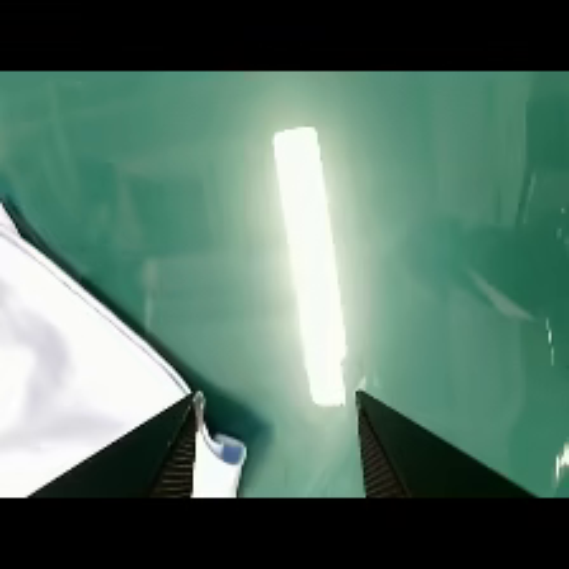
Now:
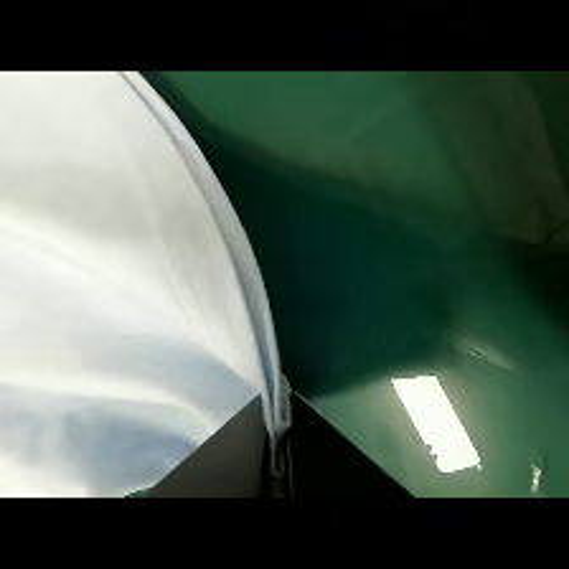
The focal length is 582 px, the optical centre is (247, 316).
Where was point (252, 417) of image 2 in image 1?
on the gripper
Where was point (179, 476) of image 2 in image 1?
on the gripper
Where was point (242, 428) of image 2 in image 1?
on the gripper
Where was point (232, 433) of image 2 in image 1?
on the gripper
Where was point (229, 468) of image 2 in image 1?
on the gripper
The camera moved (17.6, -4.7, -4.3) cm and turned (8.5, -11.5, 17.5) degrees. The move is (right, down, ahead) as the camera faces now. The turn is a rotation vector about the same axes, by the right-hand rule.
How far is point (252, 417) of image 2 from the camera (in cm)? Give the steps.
Same point in image 1: it moves with the camera, so can't triangulate
Depth ≈ 14.4 cm
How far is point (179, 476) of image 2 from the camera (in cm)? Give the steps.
Same point in image 1: it moves with the camera, so can't triangulate
Depth ≈ 11.3 cm
